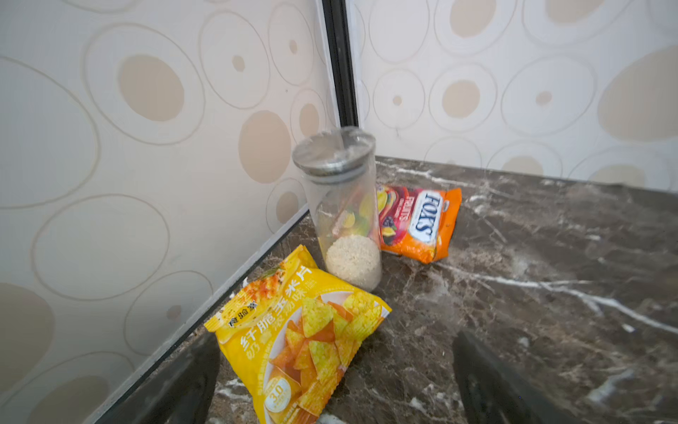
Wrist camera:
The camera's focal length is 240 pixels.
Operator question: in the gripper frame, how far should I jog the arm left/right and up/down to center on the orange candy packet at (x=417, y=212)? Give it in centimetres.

right by 10.4 centimetres / down by 4.9 centimetres

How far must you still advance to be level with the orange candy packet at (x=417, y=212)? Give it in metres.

0.205 metres

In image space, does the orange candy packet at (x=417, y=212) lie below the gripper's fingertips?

no

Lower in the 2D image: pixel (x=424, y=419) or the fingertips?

pixel (x=424, y=419)

